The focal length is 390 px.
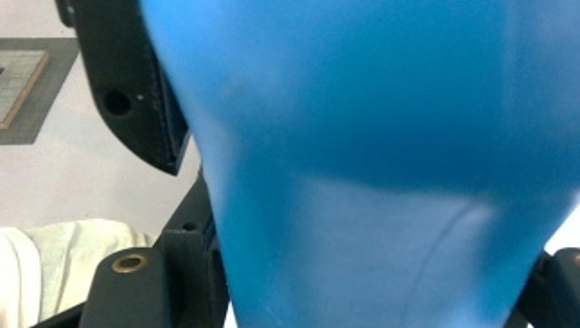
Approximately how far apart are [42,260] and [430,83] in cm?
34.3

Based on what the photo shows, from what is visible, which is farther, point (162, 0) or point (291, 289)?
point (291, 289)

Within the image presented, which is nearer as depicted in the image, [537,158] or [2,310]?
[537,158]

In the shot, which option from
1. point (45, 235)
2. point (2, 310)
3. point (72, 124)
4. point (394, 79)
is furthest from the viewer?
point (72, 124)

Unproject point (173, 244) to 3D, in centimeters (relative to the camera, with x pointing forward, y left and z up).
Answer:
(7.6, 2.3, -1.6)

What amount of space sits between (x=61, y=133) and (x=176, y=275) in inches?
28.25

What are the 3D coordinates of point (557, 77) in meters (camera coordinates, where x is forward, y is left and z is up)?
(0.034, -0.024, 0.008)

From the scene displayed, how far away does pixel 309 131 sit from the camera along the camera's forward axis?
3.9 centimetres

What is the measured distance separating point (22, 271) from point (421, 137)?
33.7 cm

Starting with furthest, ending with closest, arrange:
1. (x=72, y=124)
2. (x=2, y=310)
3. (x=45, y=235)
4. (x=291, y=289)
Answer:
(x=72, y=124), (x=45, y=235), (x=2, y=310), (x=291, y=289)

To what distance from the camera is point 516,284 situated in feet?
0.200

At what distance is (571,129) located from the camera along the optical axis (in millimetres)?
36

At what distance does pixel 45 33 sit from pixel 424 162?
0.986m

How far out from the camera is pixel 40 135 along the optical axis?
683mm

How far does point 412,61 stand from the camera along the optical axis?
0.113 ft

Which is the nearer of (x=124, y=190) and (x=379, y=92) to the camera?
(x=379, y=92)

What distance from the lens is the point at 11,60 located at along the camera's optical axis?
2.531 ft

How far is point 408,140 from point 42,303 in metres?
0.333

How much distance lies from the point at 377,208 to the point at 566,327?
0.043 m

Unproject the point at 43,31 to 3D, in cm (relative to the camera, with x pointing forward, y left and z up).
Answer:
(83.2, 51.9, 28.1)

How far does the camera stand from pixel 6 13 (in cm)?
85.8

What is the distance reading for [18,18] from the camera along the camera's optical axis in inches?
33.22

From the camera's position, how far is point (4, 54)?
0.783 metres
